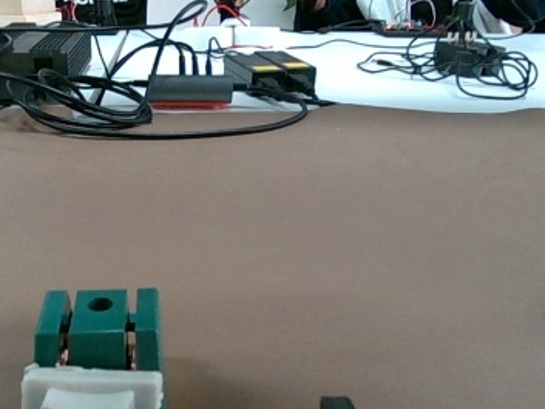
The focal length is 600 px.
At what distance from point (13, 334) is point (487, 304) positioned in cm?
23.0

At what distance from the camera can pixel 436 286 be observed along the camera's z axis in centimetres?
32.6

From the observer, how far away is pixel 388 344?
0.902 feet

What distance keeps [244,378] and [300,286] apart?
0.266 feet

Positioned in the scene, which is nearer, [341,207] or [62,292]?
[62,292]

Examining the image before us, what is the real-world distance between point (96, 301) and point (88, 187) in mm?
228

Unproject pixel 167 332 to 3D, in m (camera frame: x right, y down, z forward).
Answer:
(-0.048, 0.058, 0.269)

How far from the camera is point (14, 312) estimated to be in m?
0.27

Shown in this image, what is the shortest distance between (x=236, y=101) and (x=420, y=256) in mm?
381

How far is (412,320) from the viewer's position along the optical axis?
11.61 inches

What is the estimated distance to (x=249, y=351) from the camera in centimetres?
26.2

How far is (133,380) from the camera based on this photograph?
161 mm

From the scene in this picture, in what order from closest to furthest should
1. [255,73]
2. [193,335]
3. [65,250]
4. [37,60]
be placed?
[193,335]
[65,250]
[37,60]
[255,73]

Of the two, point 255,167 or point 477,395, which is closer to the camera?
point 477,395

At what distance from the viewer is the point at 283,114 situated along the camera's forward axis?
2.032ft

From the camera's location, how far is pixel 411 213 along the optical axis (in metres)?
0.41

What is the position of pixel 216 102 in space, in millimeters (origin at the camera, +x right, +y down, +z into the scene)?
(-62, -112, 659)

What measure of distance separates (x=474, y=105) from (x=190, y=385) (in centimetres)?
59.4

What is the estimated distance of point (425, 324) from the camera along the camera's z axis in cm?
29.2

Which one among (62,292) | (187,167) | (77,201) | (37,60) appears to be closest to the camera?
(62,292)

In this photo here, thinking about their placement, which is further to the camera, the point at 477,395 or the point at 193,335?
the point at 193,335

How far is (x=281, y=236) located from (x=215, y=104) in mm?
326

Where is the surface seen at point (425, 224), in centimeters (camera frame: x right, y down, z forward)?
(9.6, 1.3, 39.9)
